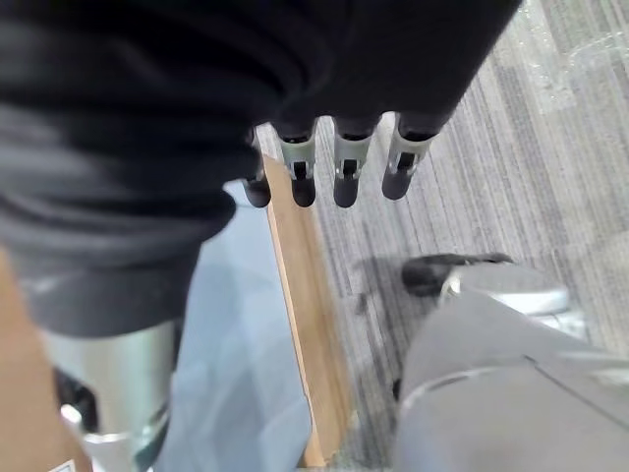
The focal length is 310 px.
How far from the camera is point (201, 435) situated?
26.4 centimetres

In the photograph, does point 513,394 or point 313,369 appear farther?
point 313,369

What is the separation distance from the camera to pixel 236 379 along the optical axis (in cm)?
32.6

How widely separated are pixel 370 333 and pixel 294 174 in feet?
1.661

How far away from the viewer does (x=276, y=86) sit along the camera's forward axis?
6.1 cm

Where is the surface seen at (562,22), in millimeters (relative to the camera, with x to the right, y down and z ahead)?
(431, -376, 505)

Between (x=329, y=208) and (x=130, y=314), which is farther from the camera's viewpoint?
(x=329, y=208)

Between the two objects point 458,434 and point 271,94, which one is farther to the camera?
point 458,434

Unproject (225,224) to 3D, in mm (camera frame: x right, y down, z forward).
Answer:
(-17, -6, 69)

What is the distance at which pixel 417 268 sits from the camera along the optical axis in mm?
581

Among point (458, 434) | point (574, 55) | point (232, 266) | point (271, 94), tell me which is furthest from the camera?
point (574, 55)

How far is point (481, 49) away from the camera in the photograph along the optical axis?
7.1 cm

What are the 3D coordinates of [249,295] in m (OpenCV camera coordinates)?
(-0.063, 0.055, 0.381)

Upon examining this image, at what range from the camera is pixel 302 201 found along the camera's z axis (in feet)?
0.608

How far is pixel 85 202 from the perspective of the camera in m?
0.053

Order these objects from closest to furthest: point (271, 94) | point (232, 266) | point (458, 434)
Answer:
point (271, 94)
point (458, 434)
point (232, 266)

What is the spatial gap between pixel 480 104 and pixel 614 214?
275 mm

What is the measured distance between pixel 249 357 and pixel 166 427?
0.892ft

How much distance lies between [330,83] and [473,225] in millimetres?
560

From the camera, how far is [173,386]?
0.809 feet

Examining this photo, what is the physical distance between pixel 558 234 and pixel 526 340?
452mm

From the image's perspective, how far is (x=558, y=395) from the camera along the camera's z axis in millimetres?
128

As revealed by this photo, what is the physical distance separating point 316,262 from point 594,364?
0.489 metres
